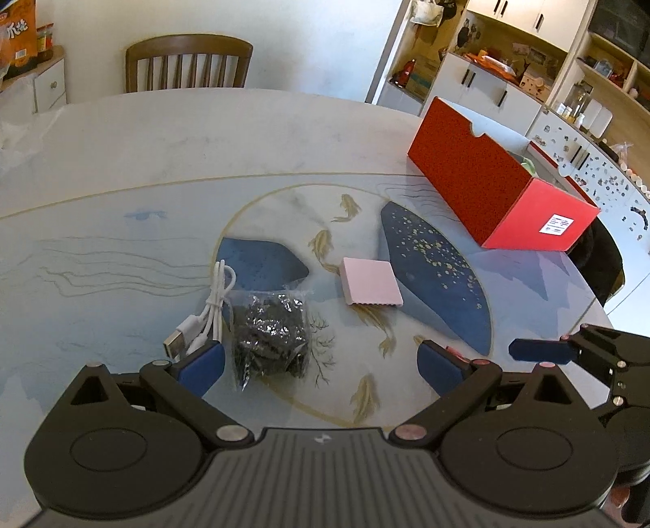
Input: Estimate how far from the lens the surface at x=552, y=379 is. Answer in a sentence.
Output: The surface at x=552, y=379 sits 69 mm from the camera.
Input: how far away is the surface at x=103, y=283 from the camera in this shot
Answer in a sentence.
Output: The surface at x=103, y=283 lies at roughly 173 mm from the camera.
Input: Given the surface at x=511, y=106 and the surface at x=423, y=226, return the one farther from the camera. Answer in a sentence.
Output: Seen from the camera, of the surface at x=511, y=106 and the surface at x=423, y=226 the further one is the surface at x=511, y=106.
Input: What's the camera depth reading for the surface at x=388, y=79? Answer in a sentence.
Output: The distance from the camera to the surface at x=388, y=79 is 2632 mm.
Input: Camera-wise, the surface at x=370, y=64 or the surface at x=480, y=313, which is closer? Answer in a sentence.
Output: In the comparison between the surface at x=370, y=64 and the surface at x=480, y=313, the closer to the camera is the surface at x=480, y=313.
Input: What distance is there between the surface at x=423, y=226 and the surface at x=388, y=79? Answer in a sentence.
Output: The distance separating the surface at x=423, y=226 and the surface at x=388, y=79 is roughly 3063 mm.
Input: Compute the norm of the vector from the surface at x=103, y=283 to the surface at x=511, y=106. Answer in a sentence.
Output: The surface at x=103, y=283 and the surface at x=511, y=106 are 2383 mm apart.
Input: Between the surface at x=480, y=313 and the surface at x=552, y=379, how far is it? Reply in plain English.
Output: Straight-line distance, the surface at x=552, y=379 to the surface at x=480, y=313: 198 mm.
